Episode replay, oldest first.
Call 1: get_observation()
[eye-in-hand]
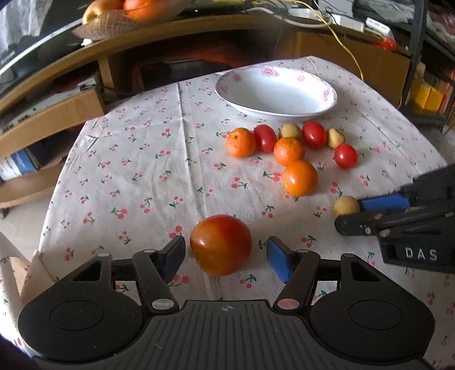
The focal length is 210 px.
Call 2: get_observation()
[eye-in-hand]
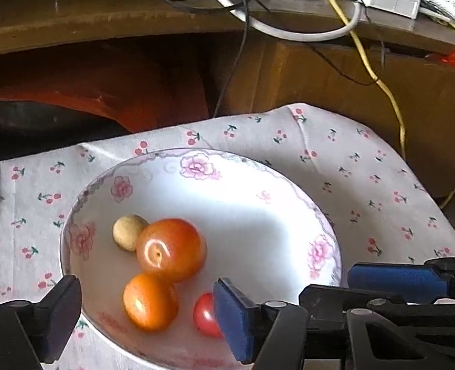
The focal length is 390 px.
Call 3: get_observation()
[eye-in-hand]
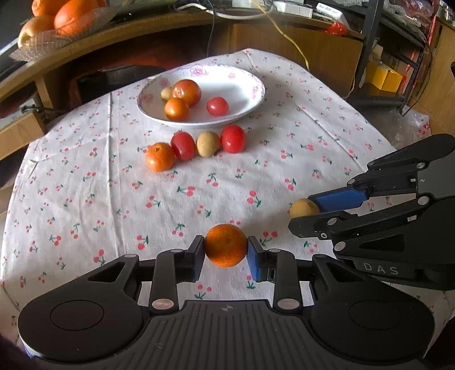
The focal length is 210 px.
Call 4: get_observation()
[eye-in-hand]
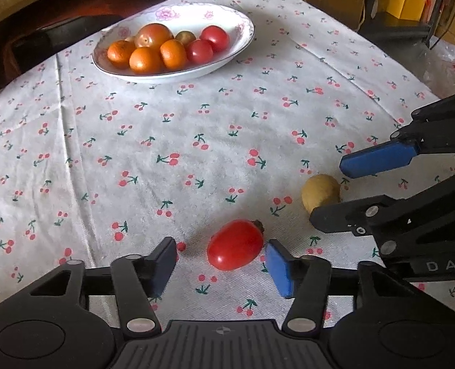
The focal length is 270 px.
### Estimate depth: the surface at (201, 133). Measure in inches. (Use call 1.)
10.3 inches

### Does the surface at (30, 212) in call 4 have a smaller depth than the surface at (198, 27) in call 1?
yes

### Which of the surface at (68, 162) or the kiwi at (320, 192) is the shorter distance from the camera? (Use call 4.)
the kiwi at (320, 192)

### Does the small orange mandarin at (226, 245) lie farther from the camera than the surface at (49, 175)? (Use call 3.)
no

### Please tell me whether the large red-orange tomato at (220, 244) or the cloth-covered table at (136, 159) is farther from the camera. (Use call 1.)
the cloth-covered table

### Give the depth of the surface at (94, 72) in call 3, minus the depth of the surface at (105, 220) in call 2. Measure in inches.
2.6 inches

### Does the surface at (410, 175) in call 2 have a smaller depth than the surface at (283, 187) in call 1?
no

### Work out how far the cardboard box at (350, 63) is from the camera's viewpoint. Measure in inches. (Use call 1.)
15.3 inches

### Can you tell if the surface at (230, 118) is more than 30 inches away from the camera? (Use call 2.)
no

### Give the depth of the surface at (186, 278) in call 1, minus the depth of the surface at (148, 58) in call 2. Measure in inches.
-11.1 inches

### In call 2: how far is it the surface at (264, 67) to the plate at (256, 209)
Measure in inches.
6.6 inches

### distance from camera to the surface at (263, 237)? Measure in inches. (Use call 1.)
6.7 inches

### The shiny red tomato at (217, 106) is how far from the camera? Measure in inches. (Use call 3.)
10.2 inches

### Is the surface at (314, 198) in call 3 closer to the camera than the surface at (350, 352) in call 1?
no

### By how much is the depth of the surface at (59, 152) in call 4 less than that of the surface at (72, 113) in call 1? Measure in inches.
3.4 inches

